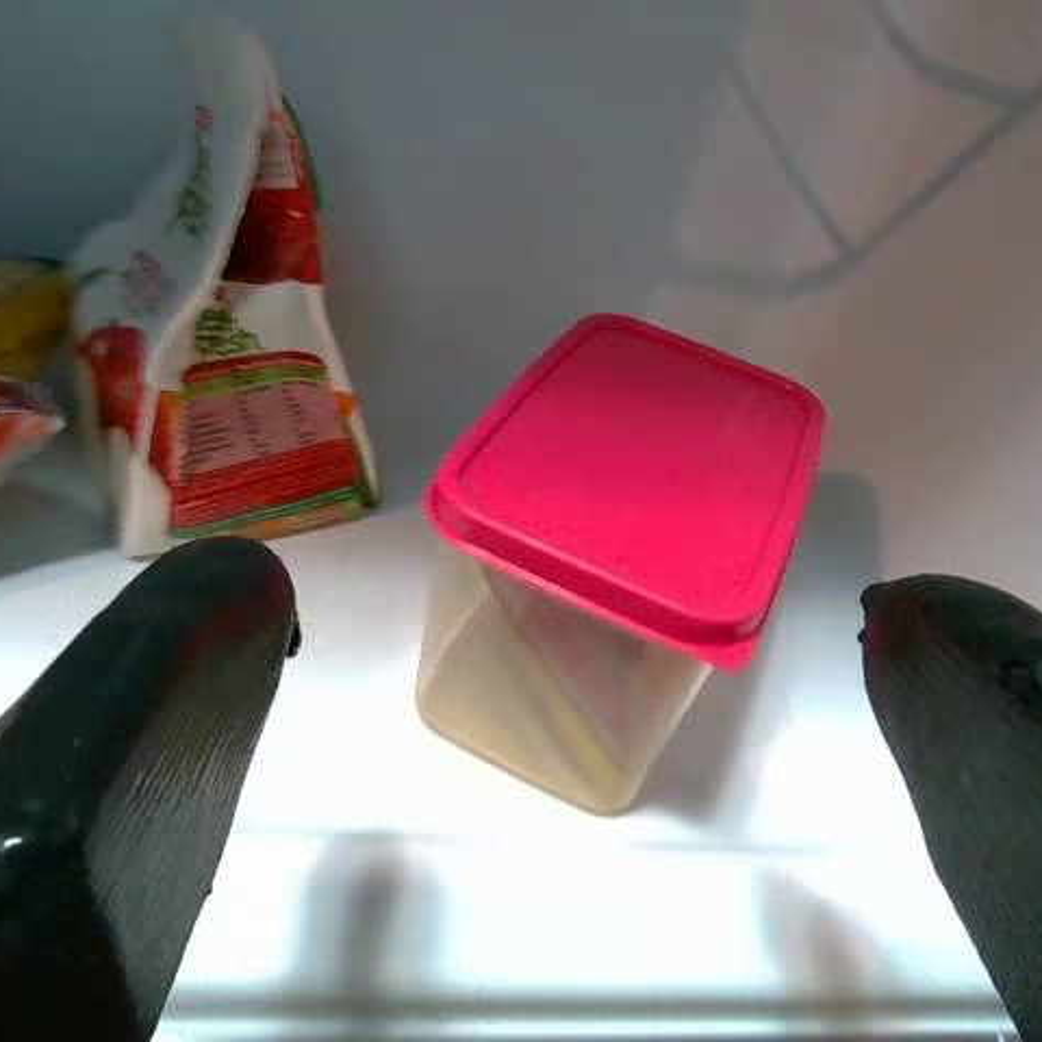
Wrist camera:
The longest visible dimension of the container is 0.104 metres.
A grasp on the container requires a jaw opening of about 0.059 metres.
